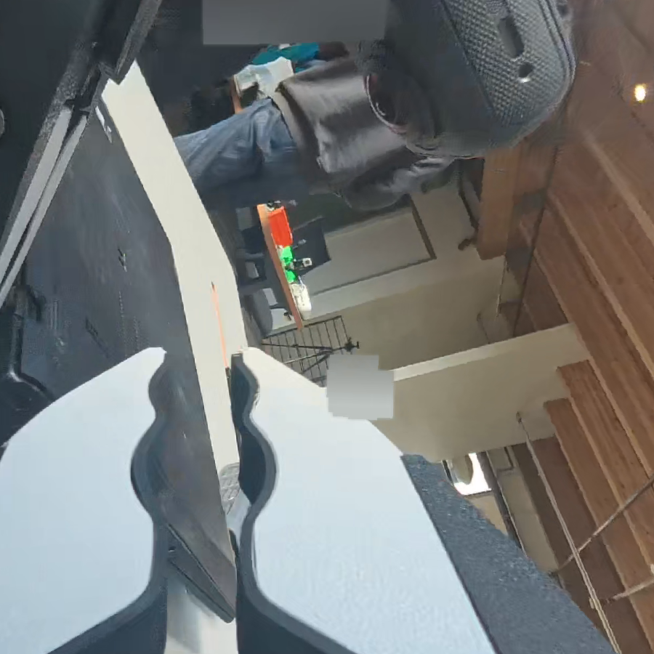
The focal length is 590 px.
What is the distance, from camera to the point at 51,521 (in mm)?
72

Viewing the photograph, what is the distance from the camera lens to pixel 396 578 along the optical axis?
0.07 m

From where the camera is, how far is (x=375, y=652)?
64 mm

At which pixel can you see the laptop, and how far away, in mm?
[187,495], 285 mm

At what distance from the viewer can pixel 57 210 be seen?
24.4cm

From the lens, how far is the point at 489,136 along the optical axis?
13.0 centimetres

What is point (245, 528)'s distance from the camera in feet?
0.26

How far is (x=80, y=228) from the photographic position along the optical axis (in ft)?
0.86

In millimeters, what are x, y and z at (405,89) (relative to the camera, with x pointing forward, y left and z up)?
(135, -14, 48)

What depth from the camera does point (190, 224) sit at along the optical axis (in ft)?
2.25
